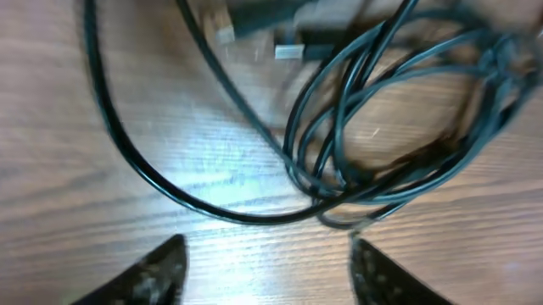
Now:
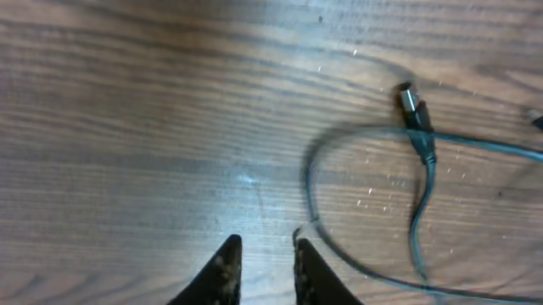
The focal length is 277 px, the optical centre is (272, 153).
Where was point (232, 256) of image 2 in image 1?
on the gripper
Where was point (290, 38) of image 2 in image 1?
out of view
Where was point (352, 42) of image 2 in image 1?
out of view
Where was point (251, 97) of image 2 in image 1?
out of view
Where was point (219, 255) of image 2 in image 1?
on the gripper
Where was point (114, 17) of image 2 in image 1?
out of view
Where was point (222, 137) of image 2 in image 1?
out of view
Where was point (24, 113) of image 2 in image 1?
out of view
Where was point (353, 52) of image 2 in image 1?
out of view
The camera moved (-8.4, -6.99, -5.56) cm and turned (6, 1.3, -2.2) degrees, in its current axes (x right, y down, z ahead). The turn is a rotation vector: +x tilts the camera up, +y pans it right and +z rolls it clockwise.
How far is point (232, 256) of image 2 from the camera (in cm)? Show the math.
In image 1: it moves with the camera, so can't triangulate
Estimated depth ≈ 7.6 cm
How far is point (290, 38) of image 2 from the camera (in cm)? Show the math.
In image 1: out of view, so can't triangulate
Estimated depth ≈ 13.3 cm
